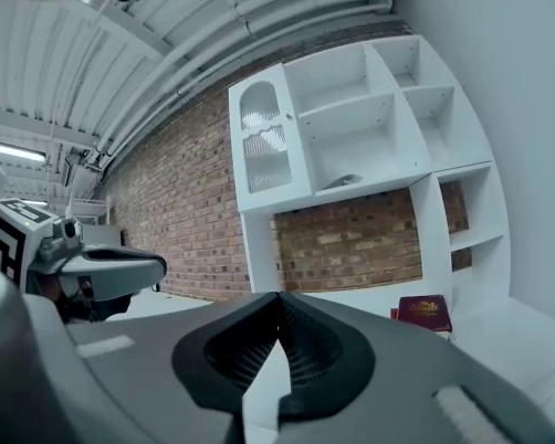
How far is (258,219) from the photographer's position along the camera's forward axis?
76.9cm

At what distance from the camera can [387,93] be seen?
44.3 cm

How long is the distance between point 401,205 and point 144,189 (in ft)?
7.37

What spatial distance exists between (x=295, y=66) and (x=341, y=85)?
0.947 feet

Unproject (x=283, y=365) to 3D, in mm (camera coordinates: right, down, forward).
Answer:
(17, 435, 426)

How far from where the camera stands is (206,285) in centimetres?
114.3

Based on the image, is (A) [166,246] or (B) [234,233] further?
(A) [166,246]

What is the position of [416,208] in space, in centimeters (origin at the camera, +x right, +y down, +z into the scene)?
(58.4, -5.0, 58.3)

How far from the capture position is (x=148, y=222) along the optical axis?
4.842ft

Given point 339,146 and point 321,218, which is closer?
point 339,146

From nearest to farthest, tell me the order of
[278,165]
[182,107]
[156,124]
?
1. [278,165]
2. [182,107]
3. [156,124]

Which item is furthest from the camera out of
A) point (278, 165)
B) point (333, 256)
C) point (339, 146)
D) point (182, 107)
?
point (182, 107)

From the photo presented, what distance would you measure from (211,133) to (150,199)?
0.97 meters

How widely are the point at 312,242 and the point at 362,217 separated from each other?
28.2 centimetres

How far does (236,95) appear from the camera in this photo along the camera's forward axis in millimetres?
664

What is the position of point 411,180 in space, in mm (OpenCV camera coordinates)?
(492, -145, 502)

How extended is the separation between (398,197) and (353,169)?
0.870 ft

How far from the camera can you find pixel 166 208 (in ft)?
4.42

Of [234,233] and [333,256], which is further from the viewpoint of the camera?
[234,233]

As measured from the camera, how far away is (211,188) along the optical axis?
1.13 m

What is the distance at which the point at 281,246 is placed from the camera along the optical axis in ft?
3.04

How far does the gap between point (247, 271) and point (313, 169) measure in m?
0.71

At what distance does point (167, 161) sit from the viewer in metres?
1.36
